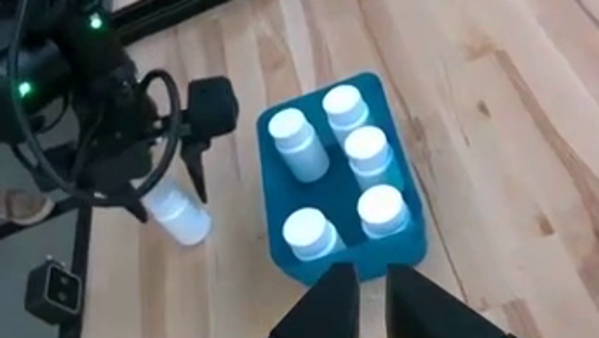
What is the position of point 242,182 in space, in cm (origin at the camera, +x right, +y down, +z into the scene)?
(-5.9, 1.4, 60.6)

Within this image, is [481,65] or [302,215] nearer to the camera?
[302,215]

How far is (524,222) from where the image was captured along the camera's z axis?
0.459 metres

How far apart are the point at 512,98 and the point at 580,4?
0.141m

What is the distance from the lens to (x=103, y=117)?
0.463 meters

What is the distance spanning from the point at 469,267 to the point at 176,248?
294 mm

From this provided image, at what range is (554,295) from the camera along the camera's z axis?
1.360ft

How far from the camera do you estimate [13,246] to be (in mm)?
1973

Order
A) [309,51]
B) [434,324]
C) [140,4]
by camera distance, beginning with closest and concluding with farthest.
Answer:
[434,324] < [309,51] < [140,4]

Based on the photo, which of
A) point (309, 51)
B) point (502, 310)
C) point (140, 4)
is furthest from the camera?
point (140, 4)

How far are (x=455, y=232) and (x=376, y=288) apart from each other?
3.25 inches

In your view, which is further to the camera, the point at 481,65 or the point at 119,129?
the point at 481,65

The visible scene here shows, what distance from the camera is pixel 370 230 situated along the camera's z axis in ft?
1.435

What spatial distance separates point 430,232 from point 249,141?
0.797 ft

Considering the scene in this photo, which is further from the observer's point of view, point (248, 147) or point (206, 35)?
point (206, 35)

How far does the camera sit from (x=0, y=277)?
1897mm

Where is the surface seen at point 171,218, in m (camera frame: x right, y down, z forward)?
(-0.121, 0.048, 0.543)

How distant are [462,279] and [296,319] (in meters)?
0.401

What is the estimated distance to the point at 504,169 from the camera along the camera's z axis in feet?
1.632

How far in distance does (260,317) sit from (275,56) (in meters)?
0.347

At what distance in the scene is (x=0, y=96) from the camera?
39.4cm

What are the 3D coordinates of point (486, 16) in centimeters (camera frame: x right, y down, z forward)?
(20.7, -16.8, 62.3)

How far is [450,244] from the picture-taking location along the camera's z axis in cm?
47.3
